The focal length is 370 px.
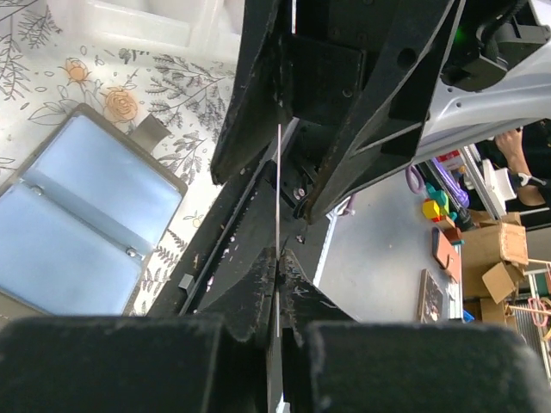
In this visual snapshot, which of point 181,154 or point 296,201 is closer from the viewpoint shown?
point 181,154

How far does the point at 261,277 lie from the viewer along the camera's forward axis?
0.109 metres

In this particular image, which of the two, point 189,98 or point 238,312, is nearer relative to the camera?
point 238,312

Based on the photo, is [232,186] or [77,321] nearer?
[77,321]

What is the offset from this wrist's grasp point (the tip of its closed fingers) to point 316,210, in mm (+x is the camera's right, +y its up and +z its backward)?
(18, 19, -13)

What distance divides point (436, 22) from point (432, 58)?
0.075ft

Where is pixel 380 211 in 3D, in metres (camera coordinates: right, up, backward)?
(0.174, -0.008, -0.612)

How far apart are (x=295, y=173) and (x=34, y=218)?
28.4cm

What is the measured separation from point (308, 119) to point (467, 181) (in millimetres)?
1164

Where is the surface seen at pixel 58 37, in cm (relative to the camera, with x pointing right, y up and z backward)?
(-16.4, 12.7, -28.0)

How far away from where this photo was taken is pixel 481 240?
2.817 meters

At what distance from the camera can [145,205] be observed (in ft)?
0.900

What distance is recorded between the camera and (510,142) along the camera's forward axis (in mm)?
1285

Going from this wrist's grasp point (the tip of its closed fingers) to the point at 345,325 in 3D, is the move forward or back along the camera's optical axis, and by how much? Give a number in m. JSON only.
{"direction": "back", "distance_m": 0.115}

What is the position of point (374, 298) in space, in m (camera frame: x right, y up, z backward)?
(0.139, -0.129, -0.516)

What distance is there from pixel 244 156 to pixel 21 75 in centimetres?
17.6

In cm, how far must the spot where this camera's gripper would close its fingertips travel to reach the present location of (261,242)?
23.1

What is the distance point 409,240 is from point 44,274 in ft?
1.949

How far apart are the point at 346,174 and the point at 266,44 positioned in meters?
0.074

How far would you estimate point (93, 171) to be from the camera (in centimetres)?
25.3

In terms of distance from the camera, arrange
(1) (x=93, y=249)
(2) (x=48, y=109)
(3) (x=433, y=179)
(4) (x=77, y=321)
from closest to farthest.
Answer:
(4) (x=77, y=321), (1) (x=93, y=249), (2) (x=48, y=109), (3) (x=433, y=179)

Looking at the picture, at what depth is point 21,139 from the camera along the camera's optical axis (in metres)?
0.241

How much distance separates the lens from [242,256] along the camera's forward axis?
35.5 cm

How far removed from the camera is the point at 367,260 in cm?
53.1

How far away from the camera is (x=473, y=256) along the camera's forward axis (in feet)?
9.008

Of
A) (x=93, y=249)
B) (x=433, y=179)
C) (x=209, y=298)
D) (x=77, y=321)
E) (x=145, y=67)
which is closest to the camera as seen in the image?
(x=77, y=321)

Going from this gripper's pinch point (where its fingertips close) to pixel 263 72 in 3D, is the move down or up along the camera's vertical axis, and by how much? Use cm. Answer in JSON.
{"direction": "up", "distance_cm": 8.7}
